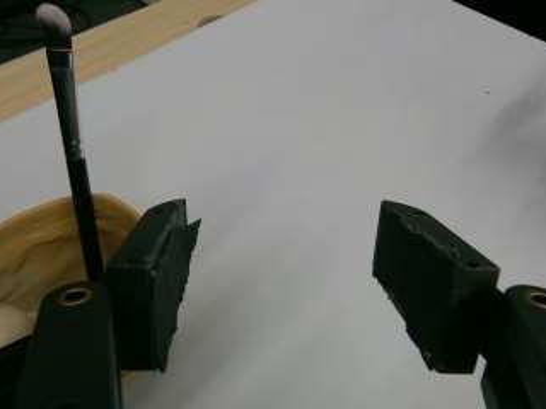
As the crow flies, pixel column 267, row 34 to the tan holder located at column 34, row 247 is 31.9cm.
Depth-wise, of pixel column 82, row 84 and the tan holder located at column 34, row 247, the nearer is the tan holder located at column 34, row 247.
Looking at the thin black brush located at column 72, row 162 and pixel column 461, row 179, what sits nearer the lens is the thin black brush located at column 72, row 162.
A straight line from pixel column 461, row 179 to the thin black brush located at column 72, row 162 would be 28.2cm long.
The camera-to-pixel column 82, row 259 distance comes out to 18.7cm.
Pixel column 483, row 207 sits 29.2cm from the camera.
